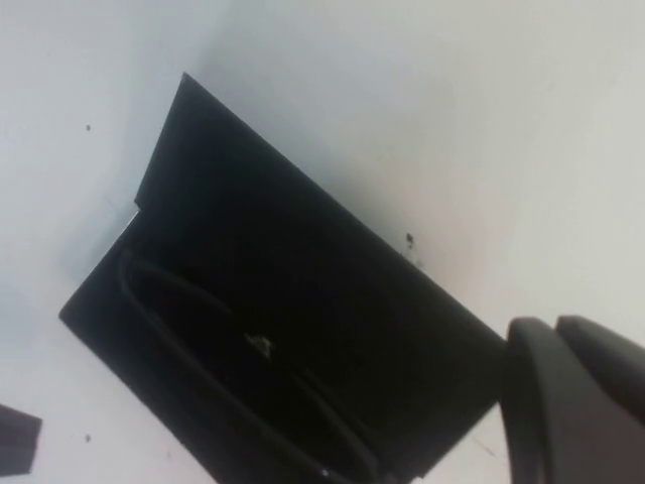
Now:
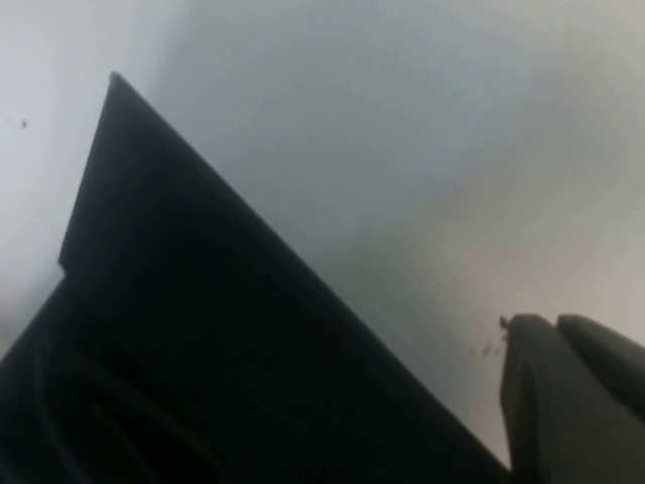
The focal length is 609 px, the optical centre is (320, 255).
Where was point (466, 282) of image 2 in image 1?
[397, 216]
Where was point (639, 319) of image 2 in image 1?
[498, 230]
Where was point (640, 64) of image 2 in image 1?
[493, 82]
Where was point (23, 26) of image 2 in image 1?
[84, 60]
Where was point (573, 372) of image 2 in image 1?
on the gripper
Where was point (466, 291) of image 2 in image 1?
[397, 221]
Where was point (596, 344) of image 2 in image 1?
on the gripper
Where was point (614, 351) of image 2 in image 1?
on the gripper
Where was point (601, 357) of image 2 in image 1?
on the gripper
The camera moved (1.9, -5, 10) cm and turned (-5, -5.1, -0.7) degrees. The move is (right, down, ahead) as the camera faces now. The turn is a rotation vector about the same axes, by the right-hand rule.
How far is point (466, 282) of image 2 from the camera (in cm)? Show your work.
In image 1: (397, 216)
Lens distortion: small
With the camera's turn undone = (397, 216) rotated by (5, 5.1, 0.7) degrees = (455, 162)
Shift in y = 162 - 282 = -120 px
Pixels from centre = 162 - 255 = -93 px
Depth = (focal length × move down - pixels from centre × move ahead) / shift = (609 × (-5) - (-93) × 10) / (-120) = (-3045 - (-930)) / (-120) = -2115 / (-120) = 17.6 cm
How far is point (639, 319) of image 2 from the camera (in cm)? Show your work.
In image 1: (498, 230)
Lens distortion: small
With the camera's turn undone = (498, 230) rotated by (5, 5.1, 0.7) degrees = (561, 177)
Shift in y = 177 - 319 = -142 px
Pixels from centre = 177 - 255 = -78 px
Depth = (focal length × move down - pixels from centre × move ahead) / shift = (609 × (-5) - (-78) × 10) / (-142) = (-3045 - (-780)) / (-142) = -2265 / (-142) = 16.0 cm
